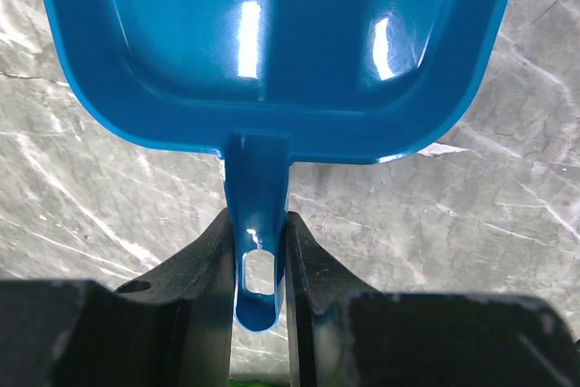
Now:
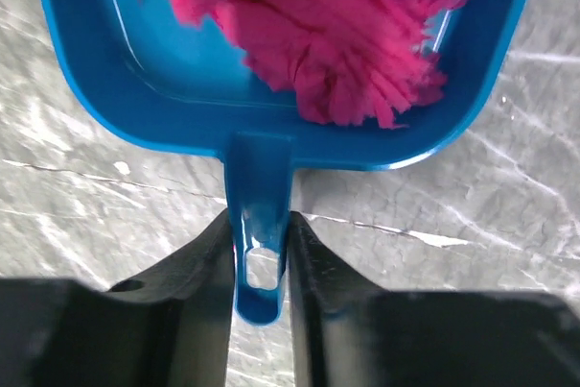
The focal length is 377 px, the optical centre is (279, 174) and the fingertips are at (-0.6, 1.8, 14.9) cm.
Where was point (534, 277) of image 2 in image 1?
[535, 192]
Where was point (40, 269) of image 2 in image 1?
[26, 199]
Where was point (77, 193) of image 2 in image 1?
[52, 105]
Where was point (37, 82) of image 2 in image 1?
out of view
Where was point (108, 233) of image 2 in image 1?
[87, 153]
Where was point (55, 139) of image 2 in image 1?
[22, 39]
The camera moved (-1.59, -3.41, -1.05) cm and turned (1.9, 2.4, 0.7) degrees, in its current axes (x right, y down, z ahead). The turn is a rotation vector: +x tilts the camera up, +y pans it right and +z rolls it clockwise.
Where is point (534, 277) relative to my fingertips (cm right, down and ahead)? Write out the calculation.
Match in image 1: (535, 192)
Lens distortion: small
With the camera's turn undone = (535, 192) rotated by (-1.9, -2.4, -0.7) degrees = (513, 201)
Disparity in y = 201 - 277 = -76 px
Pixels from centre = 201 - 174 = 27 px
Depth = (focal length * move down - pixels from centre * move ahead) / disparity = (377 * (-3.41) - 27 * (-1.05)) / (-76) = (-1285.57 - (-28.35)) / (-76) = -1257.22 / (-76) = 16.5 cm
Right of the camera: about 11.3 cm
Down from the camera: about 4.6 cm
From the fingertips = (right, down, depth) - fingertips = (11.3, 4.6, 16.5) - (-0.6, 1.8, 14.9) = (11.9, 2.8, 1.6) cm
Between the fingers? no
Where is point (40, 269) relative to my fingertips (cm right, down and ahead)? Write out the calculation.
Match in image 1: (26, 199)
Lens distortion: small
With the camera's turn undone = (26, 199) rotated by (-1.9, -2.4, -0.7) degrees = (2, 216)
Disparity in y = 216 - 269 = -53 px
Pixels from centre = 216 - 174 = 42 px
Depth = (focal length * move down - pixels from centre * move ahead) / disparity = (377 * (-3.41) - 42 * (-1.05)) / (-53) = (-1285.57 - (-44.1)) / (-53) = -1241.47 / (-53) = 23.4 cm
Right of the camera: about -15.1 cm
Down from the camera: about 5.9 cm
From the fingertips = (right, down, depth) - fingertips = (-15.1, 5.9, 23.4) - (-0.6, 1.8, 14.9) = (-14.5, 4.1, 8.5) cm
Between the fingers? no
